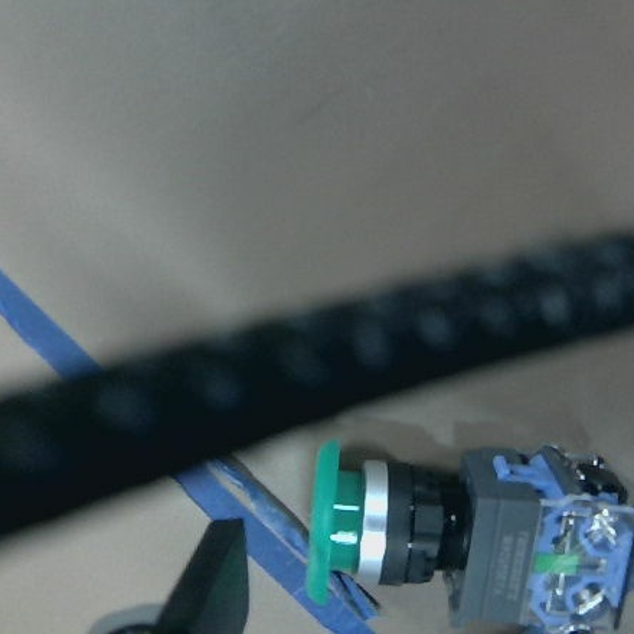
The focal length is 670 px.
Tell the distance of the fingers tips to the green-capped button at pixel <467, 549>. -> Roughly 0.8 cm.
